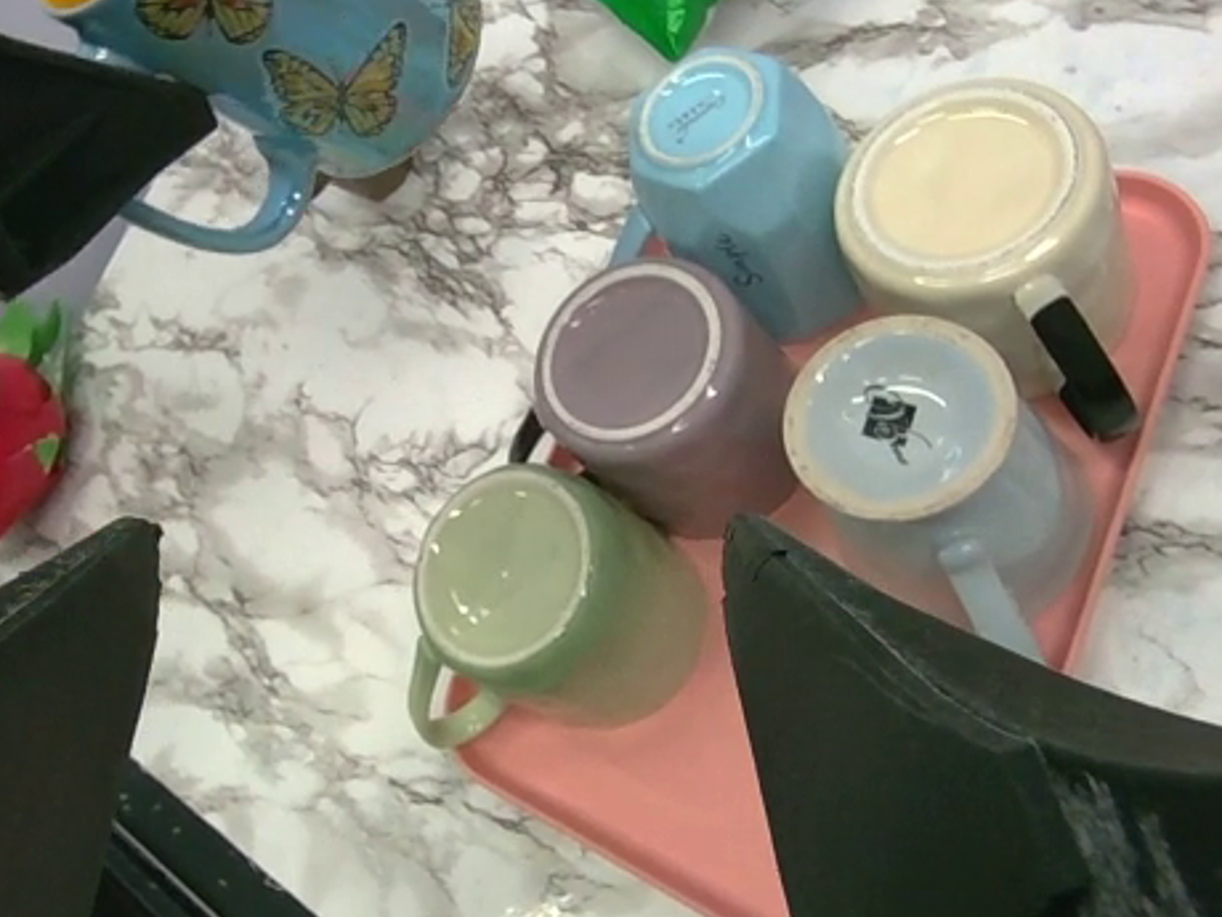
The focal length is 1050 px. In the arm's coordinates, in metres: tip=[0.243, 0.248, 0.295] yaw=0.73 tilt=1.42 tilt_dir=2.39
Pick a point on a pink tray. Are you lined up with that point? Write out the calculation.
Pink tray: at (1138, 455)
Going straight down, the gripper lands at: (889, 809)
Offset right in the image ≈ 0.105 m
Offset up in the image ≈ 0.098 m
Image right, in the arm's axes = (cos(yaw), sin(yaw)) = (cos(0.73), sin(0.73)) = (0.745, 0.667)
Image up, in the arm's axes = (-sin(yaw), cos(yaw)) = (-0.667, 0.745)
Move = offset right * image right + offset up * image up = 0.105 * (0.745, 0.667) + 0.098 * (-0.667, 0.745) = (0.013, 0.143) m
Goal = tip + move = (0.243, 0.248) + (0.013, 0.143) = (0.256, 0.391) m
Distance to move = sqrt(0.013^2 + 0.143^2) = 0.144 m
Lined up (within 0.02 m)? 0.144 >= 0.02, so no
